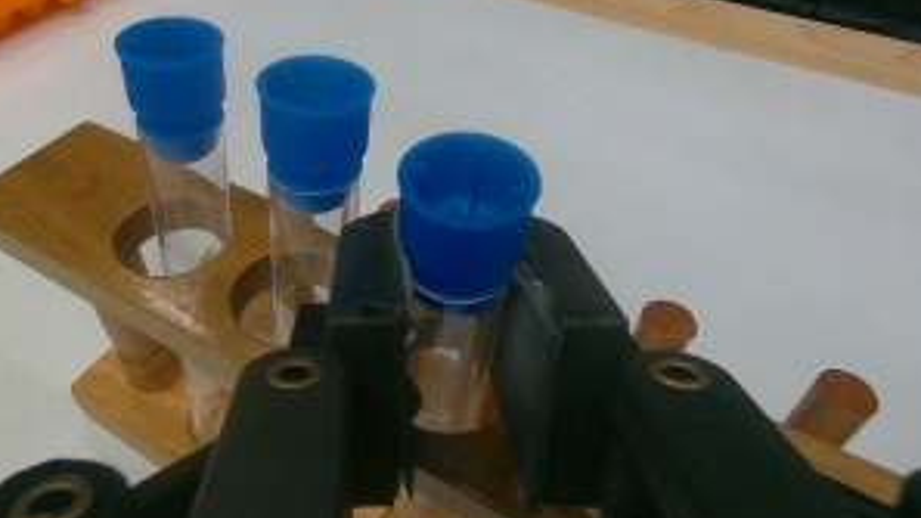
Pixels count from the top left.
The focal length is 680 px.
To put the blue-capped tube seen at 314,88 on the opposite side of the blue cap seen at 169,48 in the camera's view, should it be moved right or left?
Left.
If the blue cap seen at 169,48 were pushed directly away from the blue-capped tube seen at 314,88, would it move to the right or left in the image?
Left.
